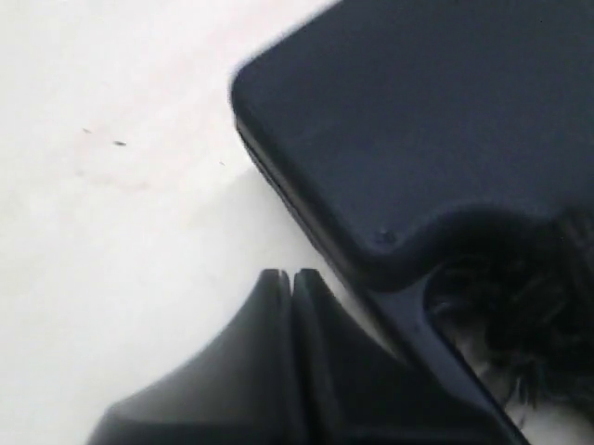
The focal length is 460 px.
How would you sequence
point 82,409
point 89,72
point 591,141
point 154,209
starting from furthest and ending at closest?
1. point 89,72
2. point 154,209
3. point 82,409
4. point 591,141

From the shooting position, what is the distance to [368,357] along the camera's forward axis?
2.94 inches

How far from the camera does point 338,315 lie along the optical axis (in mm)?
90

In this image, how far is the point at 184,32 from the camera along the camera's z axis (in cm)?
24.5

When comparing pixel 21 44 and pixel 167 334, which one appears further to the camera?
pixel 21 44

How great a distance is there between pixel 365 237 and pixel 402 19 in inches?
2.81

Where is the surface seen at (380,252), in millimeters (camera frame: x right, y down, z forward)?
(22, 13, 119)

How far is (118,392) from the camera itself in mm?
183

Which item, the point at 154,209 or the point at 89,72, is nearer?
the point at 154,209

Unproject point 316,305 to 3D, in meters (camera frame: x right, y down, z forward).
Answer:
(0.004, 0.021, 0.094)

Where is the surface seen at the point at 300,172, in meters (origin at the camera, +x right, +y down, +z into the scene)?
(0.001, -0.008, 0.131)

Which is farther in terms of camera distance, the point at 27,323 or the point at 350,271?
the point at 27,323

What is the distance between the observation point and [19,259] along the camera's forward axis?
0.211m

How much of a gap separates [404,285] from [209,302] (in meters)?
0.093

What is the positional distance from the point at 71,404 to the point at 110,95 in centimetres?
14.6

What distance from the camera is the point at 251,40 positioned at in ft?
0.775

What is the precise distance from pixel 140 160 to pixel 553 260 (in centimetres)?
17.7

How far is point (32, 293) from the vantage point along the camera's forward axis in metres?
0.204

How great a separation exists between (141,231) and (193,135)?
0.169 ft

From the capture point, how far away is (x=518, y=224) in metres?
0.119

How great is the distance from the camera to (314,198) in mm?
129

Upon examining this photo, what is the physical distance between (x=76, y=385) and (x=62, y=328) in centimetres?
2.5

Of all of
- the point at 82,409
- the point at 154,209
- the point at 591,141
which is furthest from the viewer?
the point at 154,209
